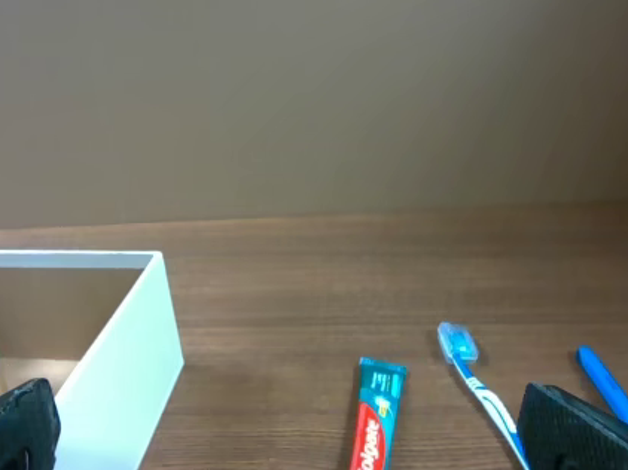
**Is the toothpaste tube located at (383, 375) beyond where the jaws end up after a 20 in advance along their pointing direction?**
Nope.

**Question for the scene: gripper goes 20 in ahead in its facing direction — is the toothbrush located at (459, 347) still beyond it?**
Nope.

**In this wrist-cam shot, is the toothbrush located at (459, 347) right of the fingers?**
Yep.

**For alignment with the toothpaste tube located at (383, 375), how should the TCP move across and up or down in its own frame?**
Right: 2 in, down: 7 in.

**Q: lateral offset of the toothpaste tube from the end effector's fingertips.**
Right: 2 in.

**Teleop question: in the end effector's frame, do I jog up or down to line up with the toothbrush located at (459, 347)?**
Down.

